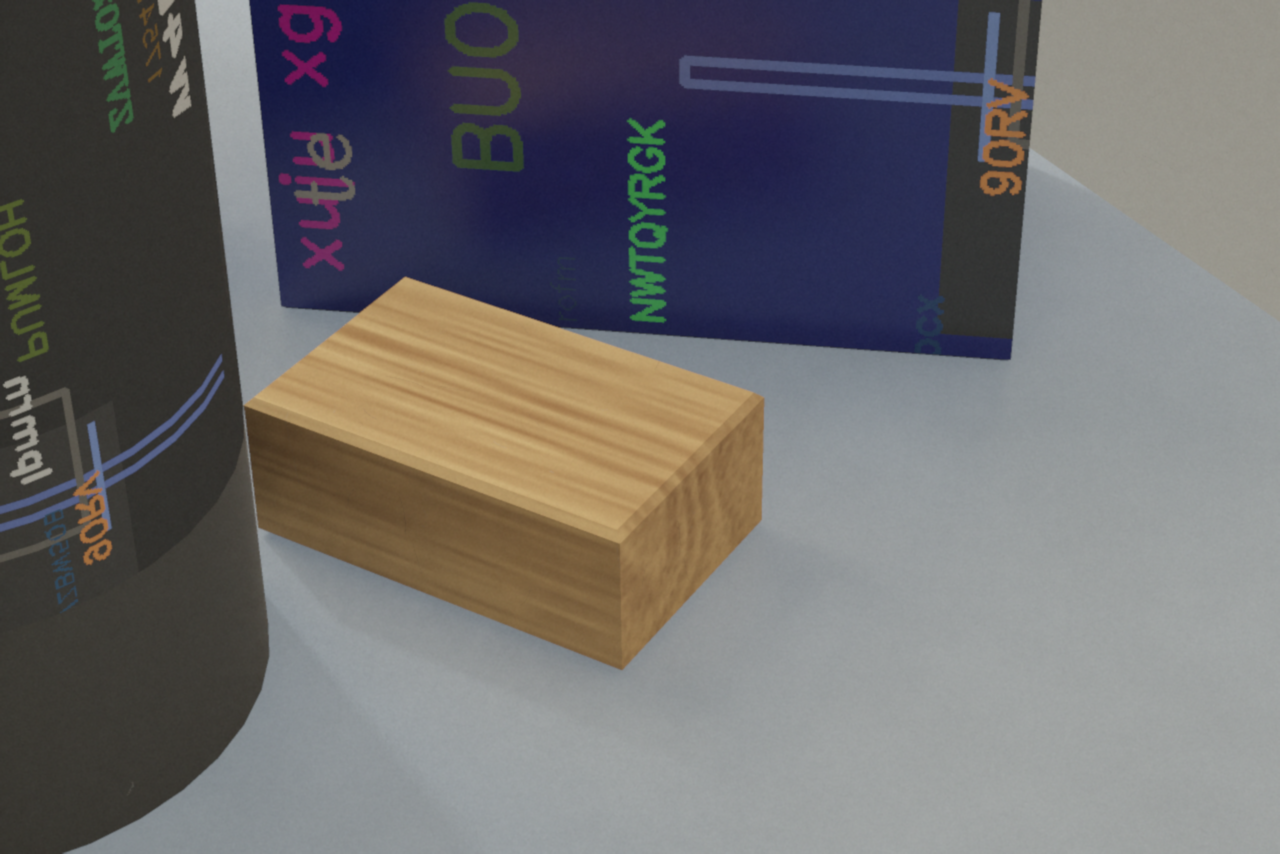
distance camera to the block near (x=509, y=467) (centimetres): 38.5
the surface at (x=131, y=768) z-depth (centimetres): 35.7
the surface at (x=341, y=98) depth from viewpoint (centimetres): 44.1
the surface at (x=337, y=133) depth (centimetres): 44.5
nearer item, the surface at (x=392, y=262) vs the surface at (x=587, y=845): surface at (x=587, y=845)
